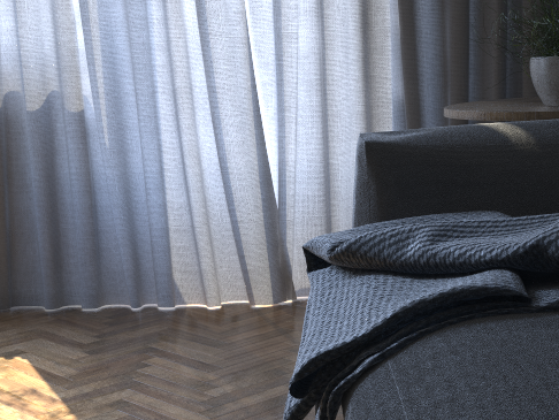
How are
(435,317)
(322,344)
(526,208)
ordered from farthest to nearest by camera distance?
(526,208) → (322,344) → (435,317)

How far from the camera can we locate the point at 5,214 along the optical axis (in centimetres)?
316

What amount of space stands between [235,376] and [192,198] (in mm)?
789

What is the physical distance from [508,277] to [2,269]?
84.5 inches

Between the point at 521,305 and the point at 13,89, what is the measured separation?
86.2 inches

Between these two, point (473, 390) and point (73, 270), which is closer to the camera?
point (473, 390)

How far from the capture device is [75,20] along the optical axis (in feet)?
10.2

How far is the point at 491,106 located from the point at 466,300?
117cm

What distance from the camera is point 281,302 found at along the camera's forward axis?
317cm

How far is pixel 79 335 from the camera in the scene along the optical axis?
2.88m

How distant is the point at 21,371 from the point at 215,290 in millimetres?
763

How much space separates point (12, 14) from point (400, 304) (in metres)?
2.08

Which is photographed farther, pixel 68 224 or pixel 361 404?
pixel 68 224

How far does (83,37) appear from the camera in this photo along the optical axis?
3.11 metres

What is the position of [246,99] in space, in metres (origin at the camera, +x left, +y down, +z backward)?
(0.10, -0.33, -3.09)

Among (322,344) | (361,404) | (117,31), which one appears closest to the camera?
(361,404)

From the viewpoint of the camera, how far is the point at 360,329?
4.66ft

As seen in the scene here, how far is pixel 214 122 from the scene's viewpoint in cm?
307

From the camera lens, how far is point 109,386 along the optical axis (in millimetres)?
2413

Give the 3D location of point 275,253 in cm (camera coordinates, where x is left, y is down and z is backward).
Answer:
(1, 14, -316)

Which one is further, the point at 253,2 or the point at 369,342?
the point at 253,2

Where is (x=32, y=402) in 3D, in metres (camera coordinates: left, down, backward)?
(0.57, 0.45, -2.31)

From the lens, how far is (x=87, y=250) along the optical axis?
10.3ft
